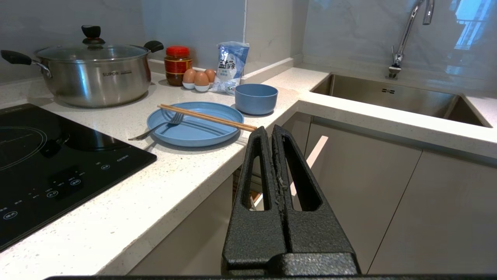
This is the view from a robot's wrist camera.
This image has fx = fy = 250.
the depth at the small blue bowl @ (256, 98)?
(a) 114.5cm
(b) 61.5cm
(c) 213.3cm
b
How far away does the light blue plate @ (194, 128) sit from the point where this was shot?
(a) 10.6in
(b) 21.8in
b
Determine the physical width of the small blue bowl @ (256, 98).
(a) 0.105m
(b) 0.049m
a
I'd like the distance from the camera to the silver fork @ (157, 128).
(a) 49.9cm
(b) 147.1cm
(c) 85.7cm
a
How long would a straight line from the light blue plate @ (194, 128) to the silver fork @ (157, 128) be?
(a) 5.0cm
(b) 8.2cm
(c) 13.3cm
b
